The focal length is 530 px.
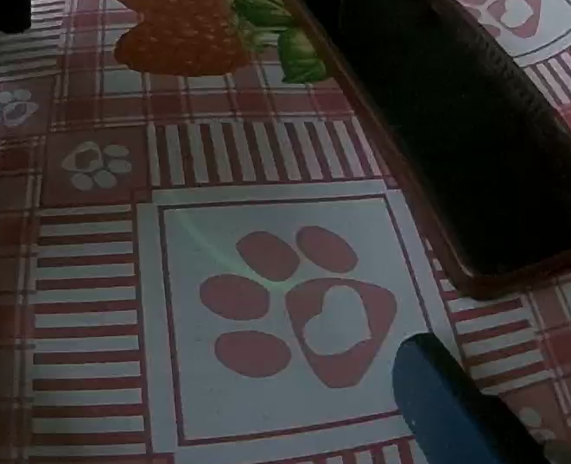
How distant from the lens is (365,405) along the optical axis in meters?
0.116

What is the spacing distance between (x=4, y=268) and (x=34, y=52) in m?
0.091

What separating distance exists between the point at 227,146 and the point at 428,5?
4.50 inches

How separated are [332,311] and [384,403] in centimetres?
2.6

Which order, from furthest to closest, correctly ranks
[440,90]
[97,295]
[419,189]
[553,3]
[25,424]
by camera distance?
[553,3] → [440,90] → [419,189] → [97,295] → [25,424]

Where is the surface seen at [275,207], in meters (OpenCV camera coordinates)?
(-0.003, -0.007, 0.144)

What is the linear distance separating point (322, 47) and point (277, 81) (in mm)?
23

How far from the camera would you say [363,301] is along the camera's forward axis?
0.434 ft

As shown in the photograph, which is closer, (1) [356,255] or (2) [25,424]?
(2) [25,424]

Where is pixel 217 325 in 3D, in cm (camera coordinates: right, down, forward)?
(-1.5, 2.2, 12.2)

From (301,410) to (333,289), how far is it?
3.2 centimetres

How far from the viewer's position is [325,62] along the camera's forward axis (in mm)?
185

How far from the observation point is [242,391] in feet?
0.374

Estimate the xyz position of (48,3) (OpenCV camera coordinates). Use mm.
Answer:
(-93, -93, 185)

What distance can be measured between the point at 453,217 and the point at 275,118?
0.063 meters

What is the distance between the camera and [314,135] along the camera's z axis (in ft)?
0.537

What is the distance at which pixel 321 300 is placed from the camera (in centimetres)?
13.1

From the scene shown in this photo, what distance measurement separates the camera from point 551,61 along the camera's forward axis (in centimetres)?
19.7

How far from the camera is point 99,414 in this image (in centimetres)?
10.4

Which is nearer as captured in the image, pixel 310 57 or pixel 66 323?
pixel 66 323

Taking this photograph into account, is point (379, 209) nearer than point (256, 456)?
No

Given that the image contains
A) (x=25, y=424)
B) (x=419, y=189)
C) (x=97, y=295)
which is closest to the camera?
(x=25, y=424)

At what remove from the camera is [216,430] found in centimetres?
10.8
